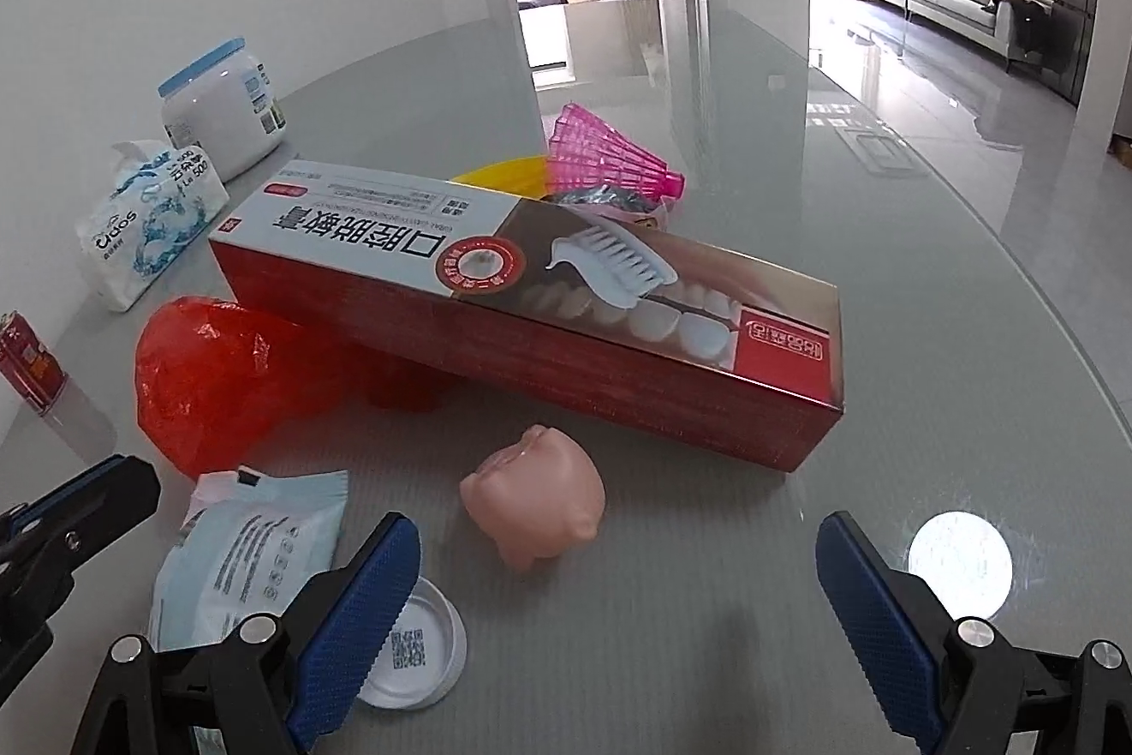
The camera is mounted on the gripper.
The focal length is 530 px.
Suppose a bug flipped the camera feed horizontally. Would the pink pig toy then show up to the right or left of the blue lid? left
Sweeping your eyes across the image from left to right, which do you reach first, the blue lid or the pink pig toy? the blue lid
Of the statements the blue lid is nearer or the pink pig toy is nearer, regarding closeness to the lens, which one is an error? the blue lid is nearer
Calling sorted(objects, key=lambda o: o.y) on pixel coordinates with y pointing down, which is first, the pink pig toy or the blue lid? the blue lid
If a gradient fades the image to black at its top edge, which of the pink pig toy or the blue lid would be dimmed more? the blue lid
